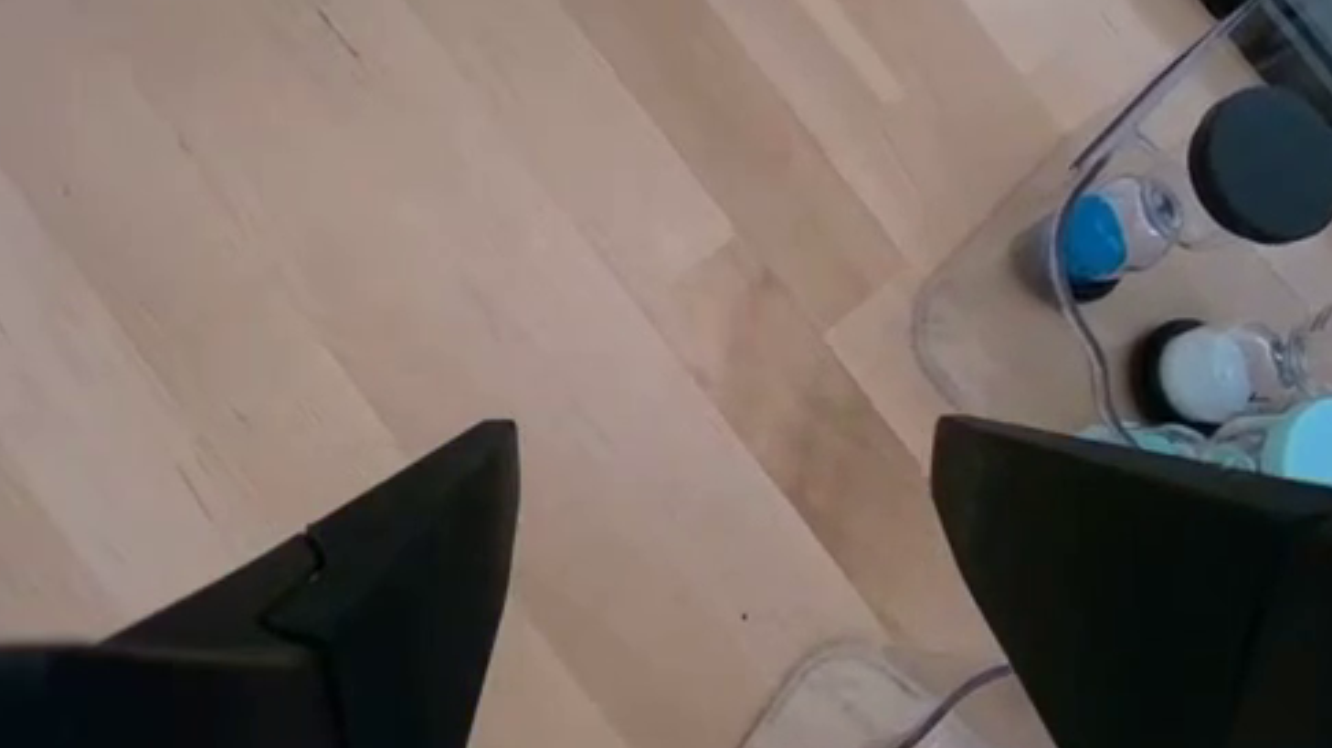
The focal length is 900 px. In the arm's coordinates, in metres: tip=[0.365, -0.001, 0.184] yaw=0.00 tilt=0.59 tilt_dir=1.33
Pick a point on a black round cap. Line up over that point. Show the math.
Black round cap: pixel (1264, 149)
Where the gripper would land: (593, 483)
Gap right in the picture ≈ 0.183 m
Gap up in the picture ≈ 0.094 m
Picture right, in the arm's axes = (cos(yaw), sin(yaw)) = (cos(0.00), sin(0.00)) = (1.000, 0.000)
Picture up, in the arm's axes = (-sin(yaw), cos(yaw)) = (0.000, 1.000)
Move = gap right × picture right + gap up × picture up = 0.183 × (1.000, 0.000) + 0.094 × (0.000, 1.000) = (0.183, 0.094) m
Target = tip + move = (0.365, -0.001) + (0.183, 0.094) = (0.548, 0.093) m
Distance to move = √(0.183² + 0.094²) = 0.206 m
Lined up to begin with (within 0.02 m)? 0.206 ≥ 0.02, so no
